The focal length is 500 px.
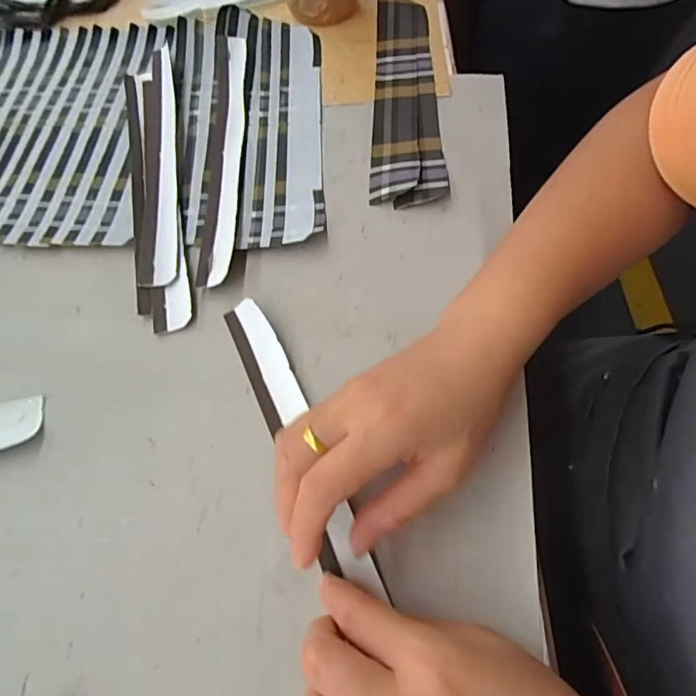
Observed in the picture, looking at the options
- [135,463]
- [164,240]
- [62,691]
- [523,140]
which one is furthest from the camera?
[523,140]

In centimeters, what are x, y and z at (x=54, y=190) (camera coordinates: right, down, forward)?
(-22.7, -12.2, 38.3)

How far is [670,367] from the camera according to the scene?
0.36 m

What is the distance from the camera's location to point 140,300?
0.33 meters

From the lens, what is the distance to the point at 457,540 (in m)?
0.25

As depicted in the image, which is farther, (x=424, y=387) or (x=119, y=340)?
(x=119, y=340)

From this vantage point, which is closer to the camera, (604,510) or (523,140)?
(604,510)

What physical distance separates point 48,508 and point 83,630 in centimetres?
6.8

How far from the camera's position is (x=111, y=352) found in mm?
313

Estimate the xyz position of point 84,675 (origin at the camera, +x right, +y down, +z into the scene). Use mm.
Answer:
(-123, 153, 231)

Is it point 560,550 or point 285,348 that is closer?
point 285,348

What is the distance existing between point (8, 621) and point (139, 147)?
0.34m

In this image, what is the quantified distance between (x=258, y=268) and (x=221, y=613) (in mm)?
207

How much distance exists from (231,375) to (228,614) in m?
0.13

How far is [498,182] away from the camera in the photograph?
0.34m

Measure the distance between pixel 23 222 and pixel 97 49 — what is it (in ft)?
0.70

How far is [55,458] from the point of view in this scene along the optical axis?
0.28 m

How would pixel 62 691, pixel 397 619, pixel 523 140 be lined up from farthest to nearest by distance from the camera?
pixel 523 140 → pixel 62 691 → pixel 397 619

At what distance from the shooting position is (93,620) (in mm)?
243

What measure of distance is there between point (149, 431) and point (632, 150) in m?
0.31

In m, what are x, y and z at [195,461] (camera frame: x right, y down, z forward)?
(-0.086, 0.064, 0.280)

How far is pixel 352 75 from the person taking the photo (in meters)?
0.43

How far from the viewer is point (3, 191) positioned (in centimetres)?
38.3
